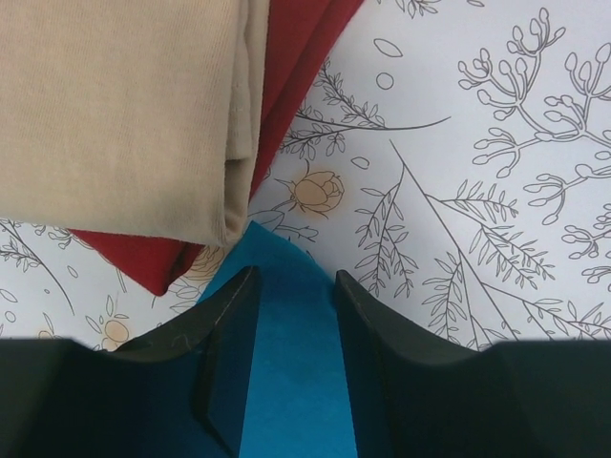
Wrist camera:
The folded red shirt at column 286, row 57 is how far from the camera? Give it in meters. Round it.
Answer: 0.12 meters.
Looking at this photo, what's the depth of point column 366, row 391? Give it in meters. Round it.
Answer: 0.08 meters.
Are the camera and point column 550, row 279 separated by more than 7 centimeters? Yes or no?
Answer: Yes.
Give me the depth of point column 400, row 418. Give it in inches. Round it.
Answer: 2 inches.
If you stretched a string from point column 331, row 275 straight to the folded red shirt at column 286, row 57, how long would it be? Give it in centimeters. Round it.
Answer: 8 centimeters.
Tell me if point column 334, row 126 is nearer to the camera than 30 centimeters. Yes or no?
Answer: Yes.
